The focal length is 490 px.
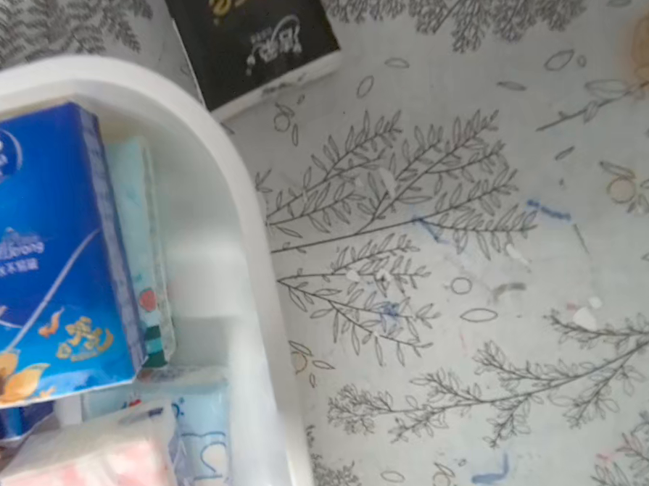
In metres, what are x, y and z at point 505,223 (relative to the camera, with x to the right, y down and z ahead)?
(0.057, -0.006, 0.189)

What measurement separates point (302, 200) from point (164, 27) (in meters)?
0.079

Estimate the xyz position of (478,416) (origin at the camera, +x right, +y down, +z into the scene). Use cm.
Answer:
(5.0, 5.8, 19.3)

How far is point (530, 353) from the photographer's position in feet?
0.632

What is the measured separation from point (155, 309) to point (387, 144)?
97mm

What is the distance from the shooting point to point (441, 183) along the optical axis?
0.187 meters

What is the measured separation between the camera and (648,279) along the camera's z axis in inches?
7.63

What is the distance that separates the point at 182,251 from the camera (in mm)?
181

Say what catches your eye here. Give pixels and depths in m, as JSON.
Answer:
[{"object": "blue cartoon pack", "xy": [23, 261], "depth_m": 0.115}]

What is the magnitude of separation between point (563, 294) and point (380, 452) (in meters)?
0.080

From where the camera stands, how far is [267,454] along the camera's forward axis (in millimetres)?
188

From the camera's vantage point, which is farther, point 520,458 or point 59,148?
point 520,458

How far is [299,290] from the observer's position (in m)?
0.185

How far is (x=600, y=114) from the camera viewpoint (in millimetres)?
189

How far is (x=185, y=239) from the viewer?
18.1 cm

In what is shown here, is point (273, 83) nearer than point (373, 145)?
Yes

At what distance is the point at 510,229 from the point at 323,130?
0.070 metres

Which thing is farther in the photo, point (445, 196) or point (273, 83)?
point (445, 196)
